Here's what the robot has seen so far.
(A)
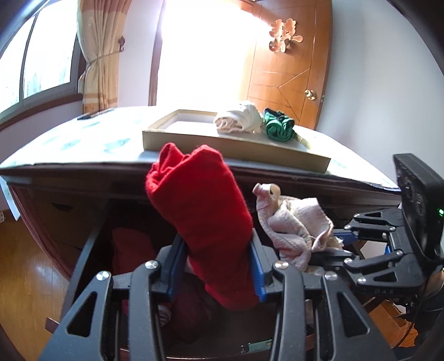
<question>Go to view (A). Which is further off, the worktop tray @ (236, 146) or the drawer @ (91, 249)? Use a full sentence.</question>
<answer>Comparing the drawer @ (91, 249) and the worktop tray @ (236, 146), the more distant object is the worktop tray.</answer>
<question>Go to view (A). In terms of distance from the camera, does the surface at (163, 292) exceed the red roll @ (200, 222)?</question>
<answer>nope</answer>
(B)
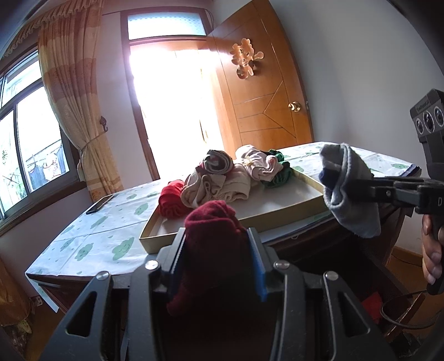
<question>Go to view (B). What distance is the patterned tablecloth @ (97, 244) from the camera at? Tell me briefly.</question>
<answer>The patterned tablecloth @ (97, 244) is at a depth of 305 millimetres.</answer>
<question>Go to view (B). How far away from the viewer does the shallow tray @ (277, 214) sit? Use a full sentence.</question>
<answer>The shallow tray @ (277, 214) lies at roughly 232 millimetres from the camera.</answer>
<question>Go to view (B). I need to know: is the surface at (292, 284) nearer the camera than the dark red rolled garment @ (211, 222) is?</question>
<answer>yep</answer>
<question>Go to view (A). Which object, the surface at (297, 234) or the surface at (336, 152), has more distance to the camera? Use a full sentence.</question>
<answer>For the surface at (297, 234) versus the surface at (336, 152), the deeper object is the surface at (336, 152).</answer>
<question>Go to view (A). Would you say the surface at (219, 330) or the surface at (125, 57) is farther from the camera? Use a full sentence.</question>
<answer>From the camera's viewpoint, the farther of the surface at (219, 330) and the surface at (125, 57) is the surface at (125, 57).</answer>
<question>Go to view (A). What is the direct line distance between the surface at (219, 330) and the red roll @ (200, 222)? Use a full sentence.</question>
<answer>The surface at (219, 330) and the red roll @ (200, 222) are 170 millimetres apart.</answer>
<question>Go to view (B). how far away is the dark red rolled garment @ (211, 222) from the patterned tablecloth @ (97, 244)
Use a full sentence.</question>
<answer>The patterned tablecloth @ (97, 244) and the dark red rolled garment @ (211, 222) sit about 356 millimetres from each other.</answer>
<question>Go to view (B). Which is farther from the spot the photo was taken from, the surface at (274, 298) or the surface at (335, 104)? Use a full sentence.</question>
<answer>Ranking the surface at (274, 298) and the surface at (335, 104) by depth, the farther comes out as the surface at (335, 104).</answer>
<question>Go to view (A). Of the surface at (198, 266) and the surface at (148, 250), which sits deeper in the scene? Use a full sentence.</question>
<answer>When the surface at (198, 266) and the surface at (148, 250) are compared by camera distance, the farther is the surface at (148, 250).</answer>
